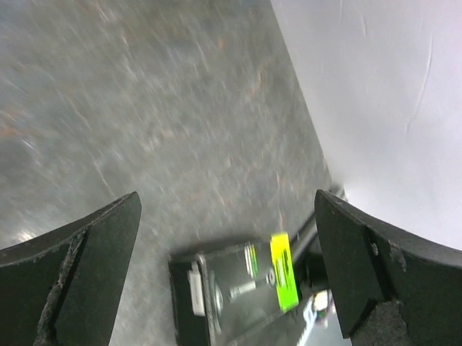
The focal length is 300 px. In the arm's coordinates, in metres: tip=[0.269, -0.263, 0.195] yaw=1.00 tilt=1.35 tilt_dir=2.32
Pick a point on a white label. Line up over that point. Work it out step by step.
White label: pixel (193, 276)
Going straight down, the gripper lands at: (70, 233)
Error right in the image ≈ 0.115 m
Error up in the image ≈ -0.034 m
Image right, in the arm's axes = (cos(yaw), sin(yaw)) = (cos(1.00), sin(1.00)) = (0.540, 0.841)
Image up, in the arm's axes = (-sin(yaw), cos(yaw)) = (-0.841, 0.540)
Move = error right × image right + error up × image up = 0.115 × (0.540, 0.841) + (-0.034) × (-0.841, 0.540) = (0.091, 0.078) m
Target = tip + move = (0.269, -0.263) + (0.091, 0.078) = (0.360, -0.185) m
Length of the move = √(0.091² + 0.078²) = 0.120 m
Lined up to begin with (within 0.02 m)? 0.120 ≥ 0.02, so no
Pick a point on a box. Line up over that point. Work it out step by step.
Box: pixel (231, 287)
Going straight down, the gripper lands at: (70, 233)
Error right in the image ≈ 0.162 m
Error up in the image ≈ -0.047 m
Image right, in the arm's axes = (cos(yaw), sin(yaw)) = (cos(1.00), sin(1.00)) = (0.540, 0.841)
Image up, in the arm's axes = (-sin(yaw), cos(yaw)) = (-0.841, 0.540)
Move = error right × image right + error up × image up = 0.162 × (0.540, 0.841) + (-0.047) × (-0.841, 0.540) = (0.127, 0.111) m
Target = tip + move = (0.269, -0.263) + (0.127, 0.111) = (0.396, -0.152) m
Length of the move = √(0.127² + 0.111²) = 0.169 m
Lined up to begin with (within 0.02 m)? 0.169 ≥ 0.02, so no
